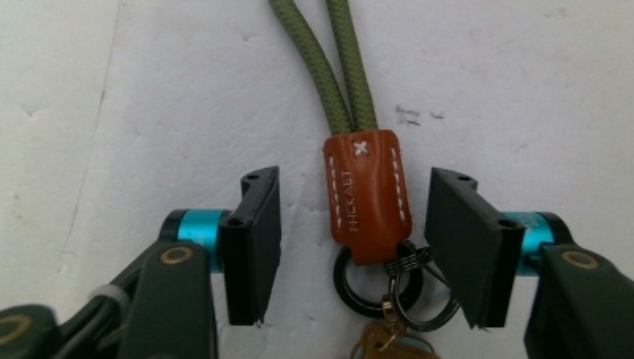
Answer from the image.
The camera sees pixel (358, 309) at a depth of 109 mm.
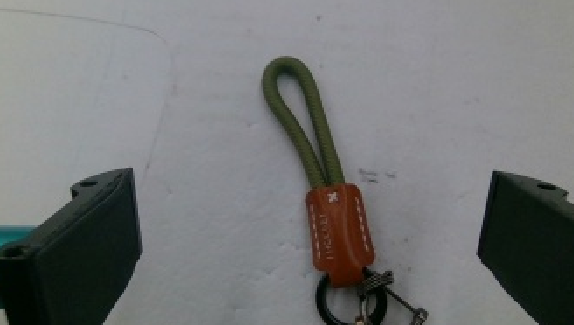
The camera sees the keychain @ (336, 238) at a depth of 149 mm.
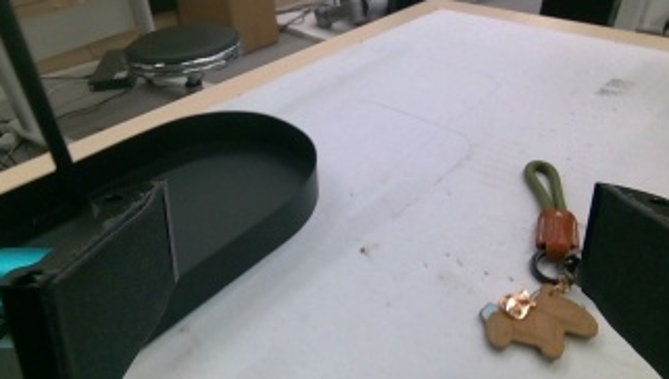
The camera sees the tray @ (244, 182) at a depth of 351 mm.
